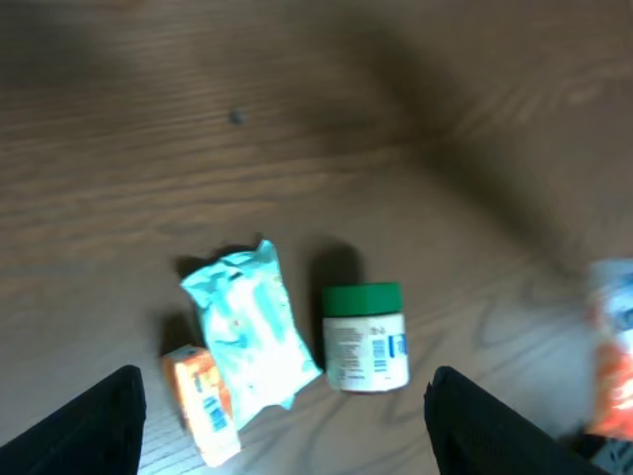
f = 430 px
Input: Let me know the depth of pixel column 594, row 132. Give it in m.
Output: 0.644 meters
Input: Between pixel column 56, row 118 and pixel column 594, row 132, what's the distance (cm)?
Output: 68.5 centimeters
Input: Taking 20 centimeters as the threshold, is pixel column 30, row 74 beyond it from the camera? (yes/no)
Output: yes
